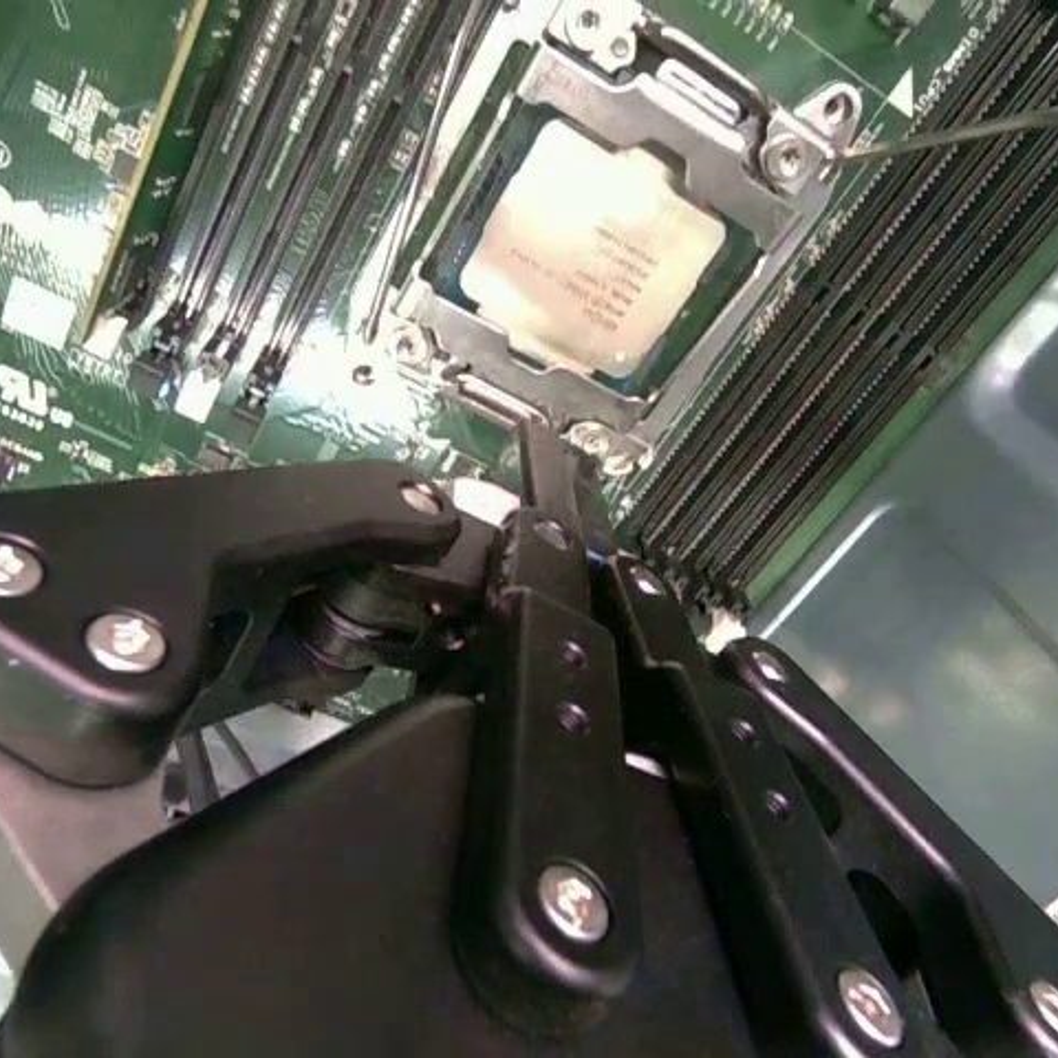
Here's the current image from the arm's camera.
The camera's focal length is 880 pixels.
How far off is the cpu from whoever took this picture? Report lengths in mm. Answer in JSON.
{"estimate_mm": 174}
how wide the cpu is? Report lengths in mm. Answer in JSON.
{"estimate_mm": 44}
